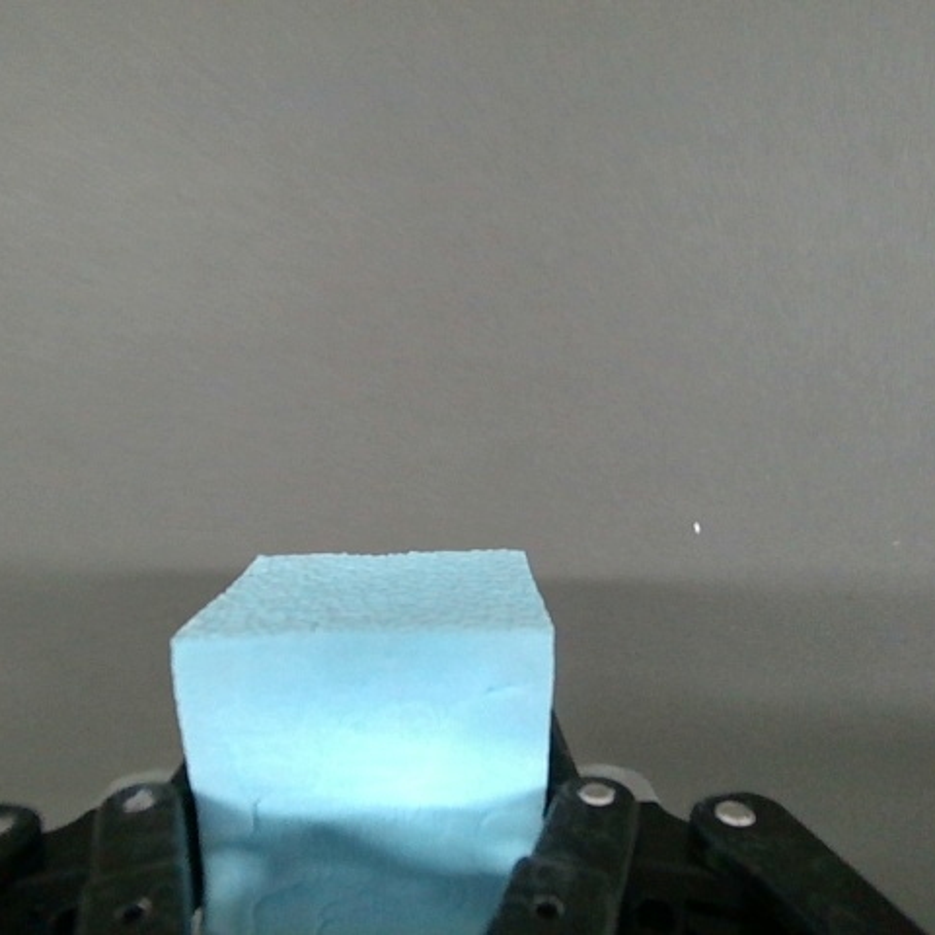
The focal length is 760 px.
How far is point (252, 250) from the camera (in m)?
0.26
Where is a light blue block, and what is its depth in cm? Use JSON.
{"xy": [365, 696], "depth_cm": 11.6}
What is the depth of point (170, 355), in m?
0.26
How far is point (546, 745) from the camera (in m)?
0.12
